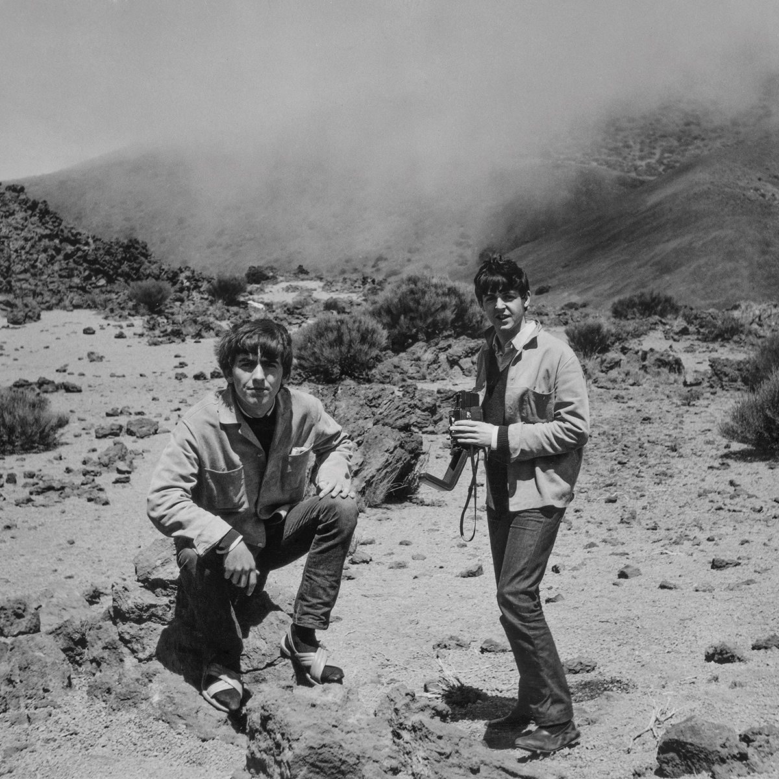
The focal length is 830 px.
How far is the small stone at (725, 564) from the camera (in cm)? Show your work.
Opposite edges: (711, 563), (740, 563)
True size ≈ 15.9 cm
Size in the image = 740 - 711 = 29 px
Depth = focal length · true size / size in the image = 830 · 15.9 / 29 = 455.1 cm
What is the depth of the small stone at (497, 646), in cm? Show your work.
Opposite edges: (479, 648), (510, 649)
True size ≈ 13.0 cm
Size in the image = √((510 - 479)² + (649 - 648)²) = 31 px
Depth = focal length · true size / size in the image = 830 · 13.0 / 31 = 348.1 cm
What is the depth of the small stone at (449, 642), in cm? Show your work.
Opposite edges: (433, 644), (470, 642)
True size ≈ 16.0 cm
Size in the image = √((470 - 433)² + (644 - 642)²) = 37 px
Depth = focal length · true size / size in the image = 830 · 16.0 / 37 = 358.9 cm
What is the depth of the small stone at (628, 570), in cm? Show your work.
Opposite edges: (617, 577), (640, 569)
True size ≈ 13.1 cm
Size in the image = √((640 - 617)² + (577 - 569)²) = 24 px
Depth = focal length · true size / size in the image = 830 · 13.1 / 24 = 453.0 cm
